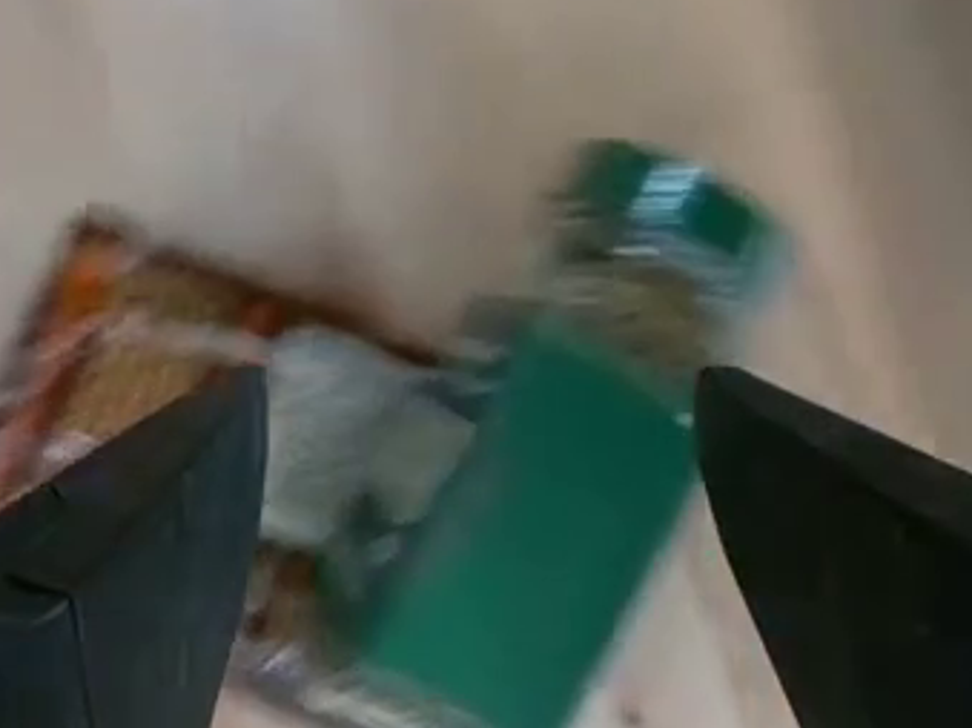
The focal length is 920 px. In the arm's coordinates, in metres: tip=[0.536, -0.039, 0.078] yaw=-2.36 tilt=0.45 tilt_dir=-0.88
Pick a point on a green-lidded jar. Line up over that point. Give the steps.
Green-lidded jar: at (572, 482)
Going straight down, the gripper lands at: (431, 369)
Offset right in the picture ≈ 0.020 m
Offset up in the picture ≈ -0.017 m
Picture right, in the arm's axes = (cos(yaw), sin(yaw)) = (cos(-2.36), sin(-2.36)) = (-0.710, -0.704)
Picture up, in the arm's axes = (-sin(yaw), cos(yaw)) = (0.704, -0.710)
Move = offset right × picture right + offset up × picture up = 0.020 × (-0.710, -0.704) + (-0.017) × (0.704, -0.710) = (-0.026, -0.002) m
New position = tip + move = (0.536, -0.039) + (-0.026, -0.002) = (0.510, -0.041) m
Length of the move = √((-0.026)² + (-0.002)²) = 0.026 m
Lined up to begin with (within 0.02 m)? 0.026 ≥ 0.02, so no
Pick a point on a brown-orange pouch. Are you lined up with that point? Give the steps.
Brown-orange pouch: at (124, 362)
Going straight down, the gripper lands at: (431, 369)
Offset right in the picture ≈ -0.061 m
Offset up in the picture ≈ 0.001 m
Picture right, in the arm's axes = (cos(yaw), sin(yaw)) = (cos(-2.36), sin(-2.36)) = (-0.710, -0.704)
Picture up, in the arm's axes = (-sin(yaw), cos(yaw)) = (0.704, -0.710)
Move = offset right × picture right + offset up × picture up = -0.061 × (-0.710, -0.704) + 0.001 × (0.704, -0.710) = (0.044, 0.042) m
New position = tip + move = (0.536, -0.039) + (0.044, 0.042) = (0.580, 0.003) m
Length of the move = √(0.044² + 0.042²) = 0.061 m
Lined up (within 0.02 m)? 0.061 ≥ 0.02, so no
